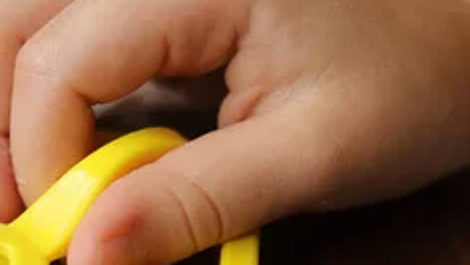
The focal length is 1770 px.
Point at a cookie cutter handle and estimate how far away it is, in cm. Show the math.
Location: (88, 188)
Edges: (28, 238), (172, 130)
Span in the image = √((172 − 28)² + (238 − 130)²) = 180 px
True span ≈ 3.1 cm
Depth = focal length × true span / span in the image = 1770 × 3.1 / 180 = 30.5 cm
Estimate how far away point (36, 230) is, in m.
0.311
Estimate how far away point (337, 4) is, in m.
0.324
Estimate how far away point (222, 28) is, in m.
0.321
